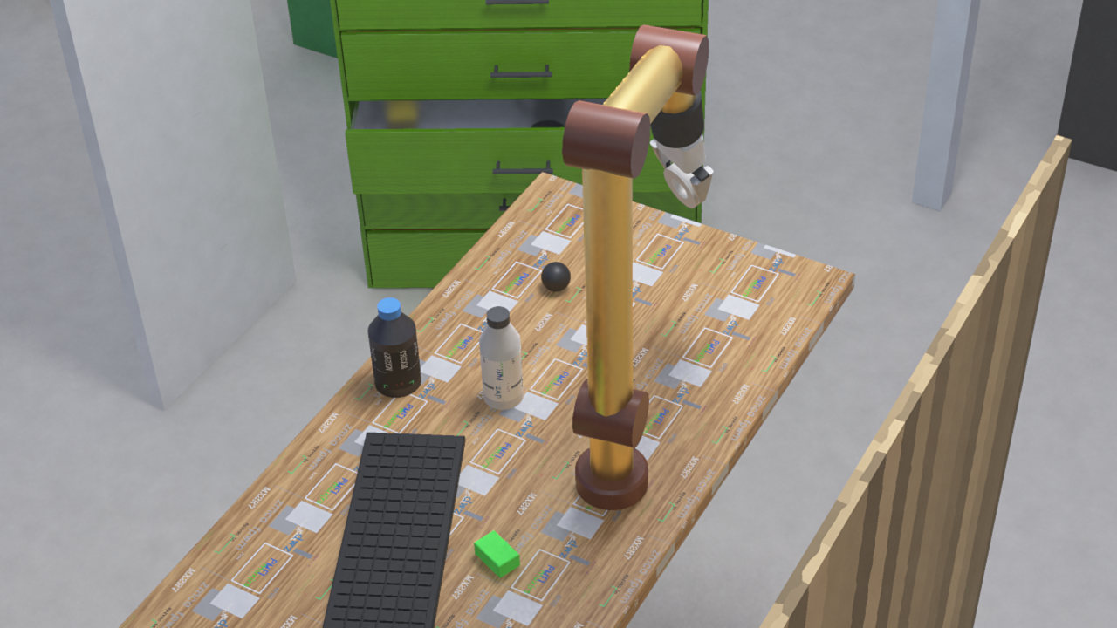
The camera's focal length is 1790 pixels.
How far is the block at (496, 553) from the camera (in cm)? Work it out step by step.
True span ≈ 5.6 cm
Edge pixels: (481, 538), (512, 569)
Apparent span = √((512 − 481)² + (569 − 538)²) = 44 px
Depth = focal length × true span / apparent span = 1790 × 5.6 / 44 = 227.8 cm
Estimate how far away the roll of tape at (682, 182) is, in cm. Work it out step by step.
True span ≈ 6.1 cm
Edge pixels: (669, 165), (698, 203)
Apparent span = √((698 − 669)² + (203 − 165)²) = 48 px
Depth = focal length × true span / apparent span = 1790 × 6.1 / 48 = 227.5 cm
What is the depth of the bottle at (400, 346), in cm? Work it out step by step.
True span ≈ 6.3 cm
Edge pixels: (370, 350), (417, 344)
Apparent span = √((417 − 370)² + (350 − 344)²) = 47 px
Depth = focal length × true span / apparent span = 1790 × 6.3 / 47 = 239.9 cm
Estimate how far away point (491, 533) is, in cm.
218.4
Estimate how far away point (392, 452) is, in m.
2.298
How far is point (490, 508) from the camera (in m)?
2.245
